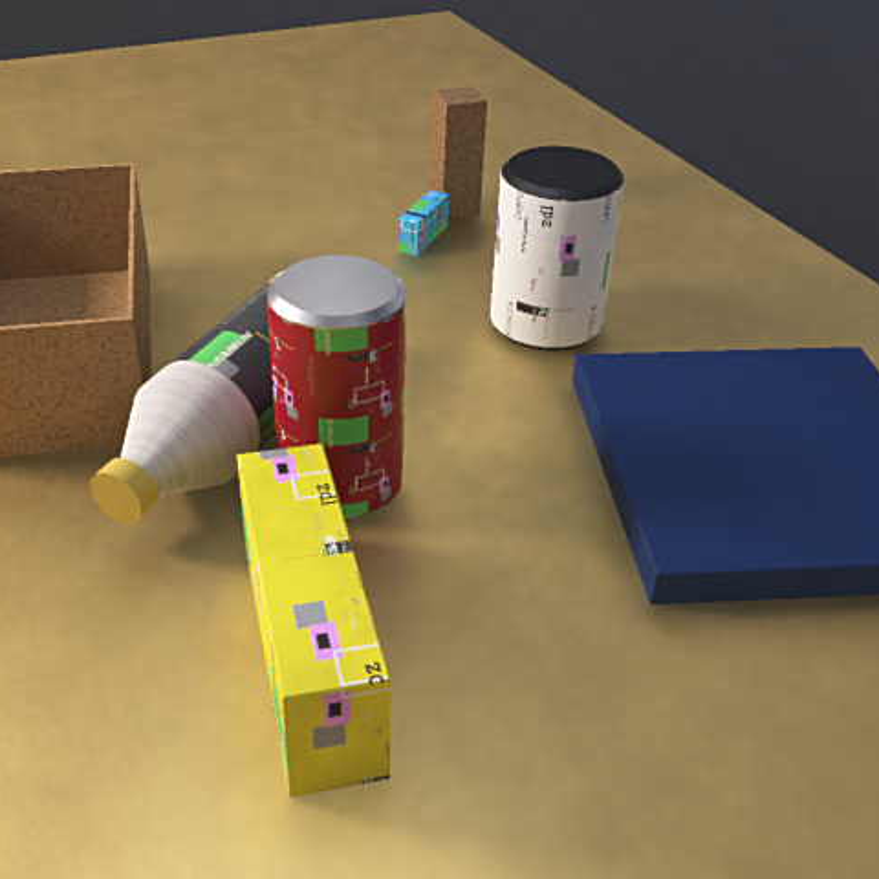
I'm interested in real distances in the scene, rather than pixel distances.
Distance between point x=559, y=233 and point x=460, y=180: 20.5 cm
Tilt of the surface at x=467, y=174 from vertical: 0°
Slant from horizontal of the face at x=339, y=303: 0°
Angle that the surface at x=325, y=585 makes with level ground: 0°
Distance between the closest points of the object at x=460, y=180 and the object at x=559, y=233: 12.7 cm
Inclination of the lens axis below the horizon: 37°
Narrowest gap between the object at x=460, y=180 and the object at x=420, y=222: 0.7 cm
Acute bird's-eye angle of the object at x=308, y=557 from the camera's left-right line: 75°
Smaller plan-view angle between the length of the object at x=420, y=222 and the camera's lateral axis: 66°
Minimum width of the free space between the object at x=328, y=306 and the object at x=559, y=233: 14.2 cm
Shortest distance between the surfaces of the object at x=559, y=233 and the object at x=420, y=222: 8.8 cm
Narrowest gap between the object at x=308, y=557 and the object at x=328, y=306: 1.1 cm
